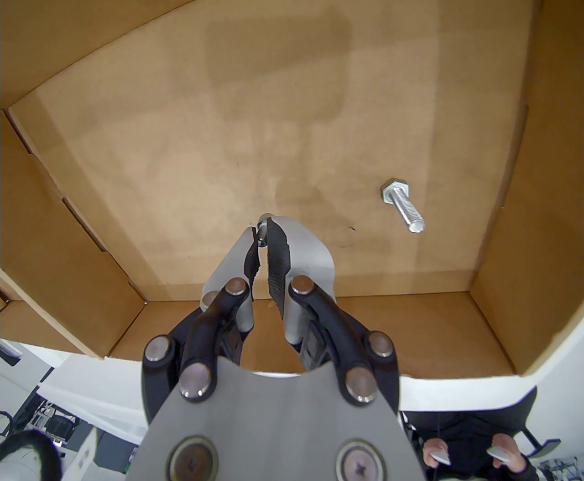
distance from camera to the bolt @ x=263, y=227 ... 0.132 metres
distance from the spot at pixel x=221, y=344 to the spot at pixel x=503, y=316 ... 0.162 metres
the spot at pixel x=379, y=165 to the spot at pixel x=346, y=453 dist ... 0.119 metres
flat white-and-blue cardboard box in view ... false
